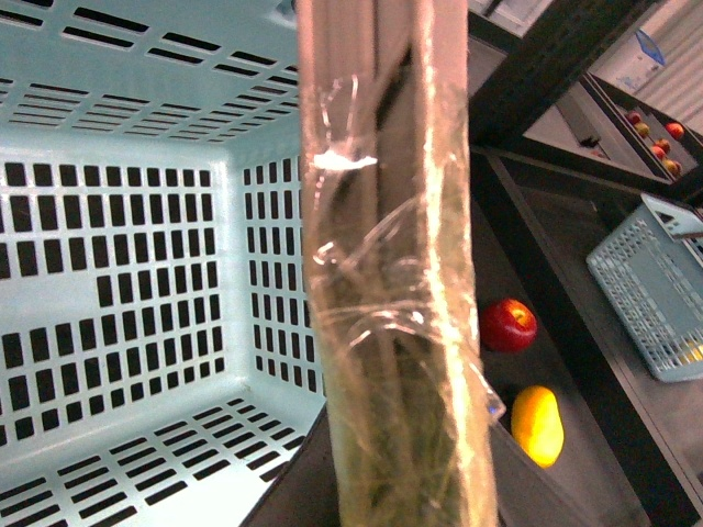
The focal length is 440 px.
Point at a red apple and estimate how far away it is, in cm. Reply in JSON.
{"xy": [508, 325], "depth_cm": 66.2}
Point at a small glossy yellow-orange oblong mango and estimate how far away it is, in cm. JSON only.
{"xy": [537, 424], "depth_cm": 59.2}
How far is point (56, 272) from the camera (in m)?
0.272
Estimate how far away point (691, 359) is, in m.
0.888
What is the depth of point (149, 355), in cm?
32.5
